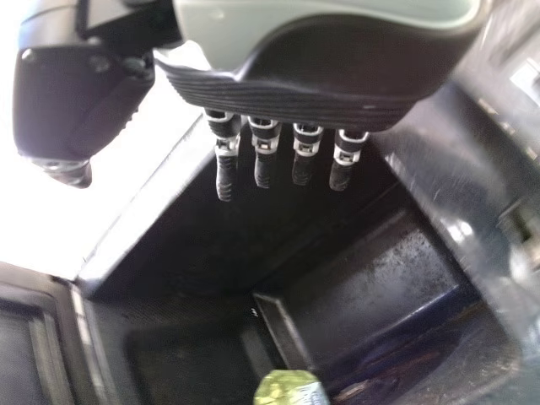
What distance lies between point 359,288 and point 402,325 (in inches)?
2.99

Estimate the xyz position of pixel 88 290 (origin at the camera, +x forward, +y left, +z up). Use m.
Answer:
(0.255, 0.195, -0.088)

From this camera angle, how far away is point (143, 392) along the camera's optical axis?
0.837 ft

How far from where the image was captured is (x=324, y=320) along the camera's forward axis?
0.430 meters

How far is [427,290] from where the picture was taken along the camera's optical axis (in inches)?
14.82

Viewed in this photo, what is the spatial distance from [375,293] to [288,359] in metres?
0.162

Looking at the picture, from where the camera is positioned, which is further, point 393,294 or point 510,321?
point 393,294

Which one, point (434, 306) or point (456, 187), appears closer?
point (456, 187)

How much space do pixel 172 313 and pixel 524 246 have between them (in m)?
0.359

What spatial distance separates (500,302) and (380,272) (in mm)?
316

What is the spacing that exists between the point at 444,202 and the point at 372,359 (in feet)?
1.087

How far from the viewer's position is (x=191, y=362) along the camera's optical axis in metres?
0.331

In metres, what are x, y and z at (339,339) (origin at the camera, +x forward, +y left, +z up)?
(0.413, -0.064, -0.198)

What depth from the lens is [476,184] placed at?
108 millimetres

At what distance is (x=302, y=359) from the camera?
1.408ft

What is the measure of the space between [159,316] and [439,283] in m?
0.344

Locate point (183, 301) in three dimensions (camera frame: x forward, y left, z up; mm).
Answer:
(364, 136, -128)

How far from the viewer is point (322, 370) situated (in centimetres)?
40.9

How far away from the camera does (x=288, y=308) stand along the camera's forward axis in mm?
457

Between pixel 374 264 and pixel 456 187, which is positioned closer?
pixel 456 187

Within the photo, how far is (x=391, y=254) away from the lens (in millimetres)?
406
